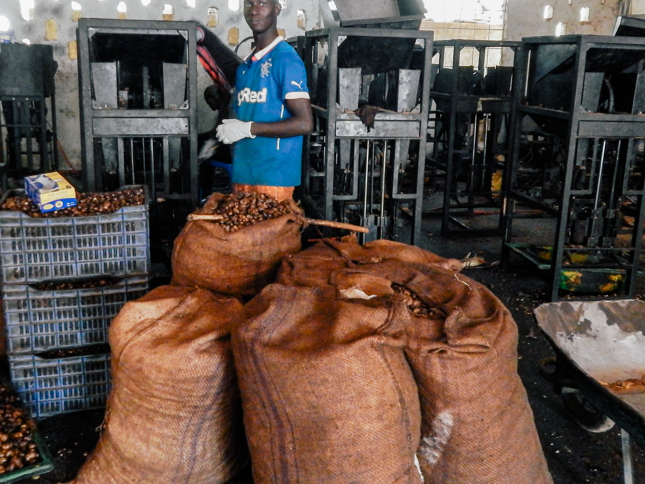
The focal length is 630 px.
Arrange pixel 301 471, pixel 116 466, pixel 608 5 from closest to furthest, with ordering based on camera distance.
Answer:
pixel 301 471
pixel 116 466
pixel 608 5

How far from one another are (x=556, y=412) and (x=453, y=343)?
4.41 feet

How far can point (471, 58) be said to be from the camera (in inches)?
351

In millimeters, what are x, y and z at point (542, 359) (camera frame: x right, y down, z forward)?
(996, 530, 2894)

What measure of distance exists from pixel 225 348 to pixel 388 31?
2.12 metres

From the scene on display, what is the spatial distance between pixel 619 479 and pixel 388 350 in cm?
127

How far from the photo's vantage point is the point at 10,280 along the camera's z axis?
240 cm

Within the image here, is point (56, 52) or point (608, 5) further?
point (608, 5)

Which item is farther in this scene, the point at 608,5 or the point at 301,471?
the point at 608,5

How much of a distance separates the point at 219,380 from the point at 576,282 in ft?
9.51

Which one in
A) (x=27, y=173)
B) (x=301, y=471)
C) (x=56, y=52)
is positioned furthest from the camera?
(x=56, y=52)

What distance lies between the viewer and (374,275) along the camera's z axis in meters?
2.03

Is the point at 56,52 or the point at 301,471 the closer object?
the point at 301,471

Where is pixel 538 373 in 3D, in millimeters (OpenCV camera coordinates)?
(1072, 648, 3173)

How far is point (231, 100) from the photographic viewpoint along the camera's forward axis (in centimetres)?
367

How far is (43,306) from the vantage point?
2470 mm

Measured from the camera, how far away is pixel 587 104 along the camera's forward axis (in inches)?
147

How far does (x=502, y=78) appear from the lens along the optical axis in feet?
19.9

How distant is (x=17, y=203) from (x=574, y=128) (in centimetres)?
300

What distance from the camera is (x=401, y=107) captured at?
3.52 m

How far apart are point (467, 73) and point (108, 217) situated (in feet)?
15.2

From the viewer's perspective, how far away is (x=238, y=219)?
8.17 ft

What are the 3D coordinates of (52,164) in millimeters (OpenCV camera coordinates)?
(-3085, -887, 7099)
